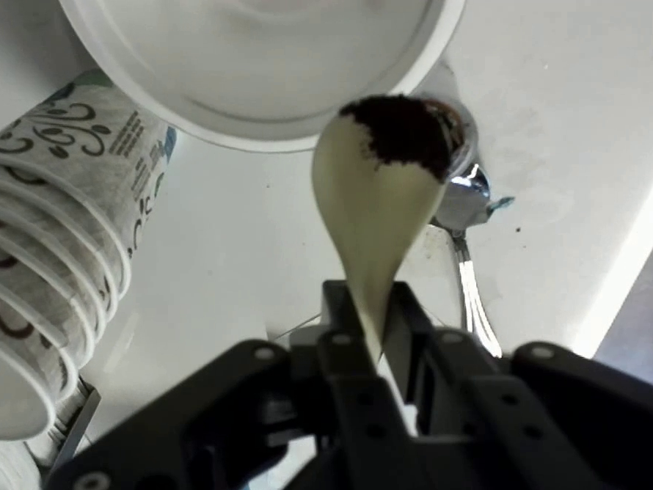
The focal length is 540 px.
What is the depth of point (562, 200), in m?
0.29
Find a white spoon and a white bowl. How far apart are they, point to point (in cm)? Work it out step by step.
White spoon: pixel (384, 149), depth: about 14.9 cm
White bowl: pixel (243, 68), depth: about 24.6 cm
Gap across the image: about 7.2 cm
Depth gap = 24.6 - 14.9 = 9.7 cm
Distance = sqrt(gap across the image^2 + depth gap^2) = sqrt(7.2^2 + 9.7^2) = 12.1 cm
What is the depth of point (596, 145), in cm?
26.2
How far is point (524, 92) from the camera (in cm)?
25.2
